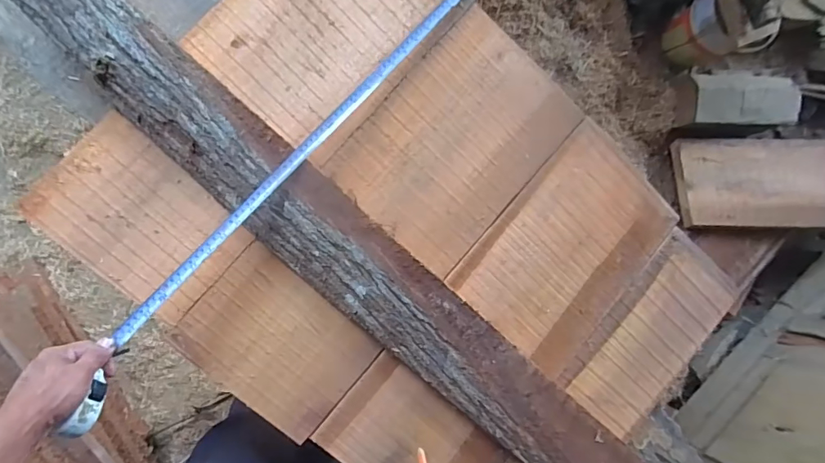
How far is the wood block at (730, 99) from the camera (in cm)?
123.2
